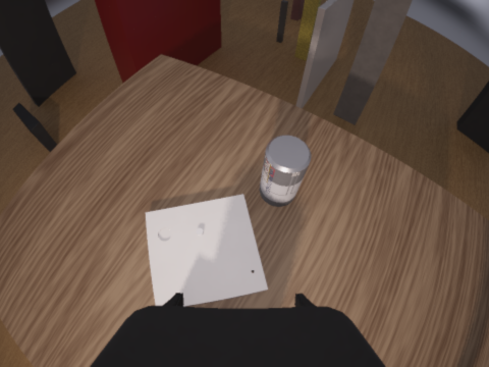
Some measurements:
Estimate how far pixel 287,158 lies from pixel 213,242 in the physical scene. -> 174 millimeters
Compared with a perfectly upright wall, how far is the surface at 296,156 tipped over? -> 90 degrees
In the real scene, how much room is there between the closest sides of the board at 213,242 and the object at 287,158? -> 30 millimeters
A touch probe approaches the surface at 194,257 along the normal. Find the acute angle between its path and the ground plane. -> 90 degrees
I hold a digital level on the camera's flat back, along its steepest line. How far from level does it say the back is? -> 29 degrees
